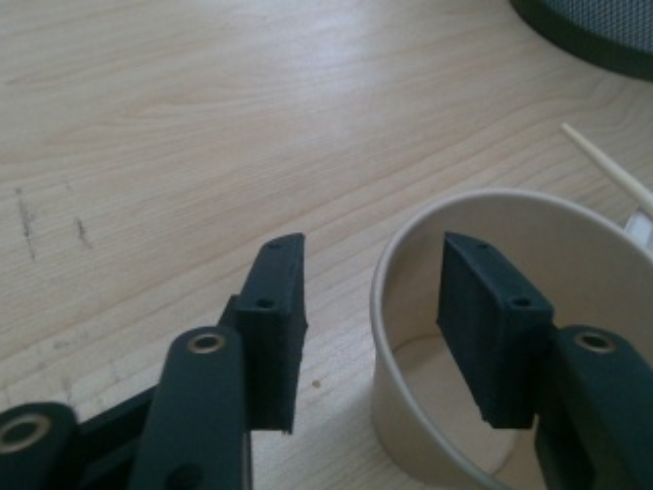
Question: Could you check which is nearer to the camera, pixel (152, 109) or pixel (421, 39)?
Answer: Pixel (152, 109)

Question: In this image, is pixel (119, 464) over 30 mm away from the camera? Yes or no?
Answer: Yes

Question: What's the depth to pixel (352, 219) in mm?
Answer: Around 208 mm

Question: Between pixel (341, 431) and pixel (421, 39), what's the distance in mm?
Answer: Around 246 mm

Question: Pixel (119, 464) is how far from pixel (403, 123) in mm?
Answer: Around 221 mm

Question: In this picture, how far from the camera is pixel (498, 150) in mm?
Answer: Around 239 mm

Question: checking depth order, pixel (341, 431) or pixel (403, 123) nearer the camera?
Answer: Pixel (341, 431)

